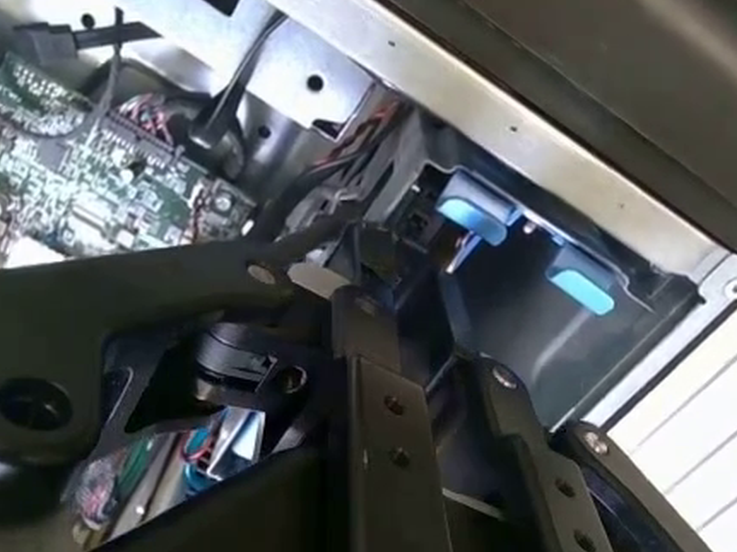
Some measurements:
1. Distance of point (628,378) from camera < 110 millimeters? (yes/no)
No.
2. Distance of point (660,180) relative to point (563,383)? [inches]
Approximately 2.8 inches.
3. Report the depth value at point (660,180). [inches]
Approximately 5.3 inches.
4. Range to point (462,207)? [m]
Approximately 0.148 meters.
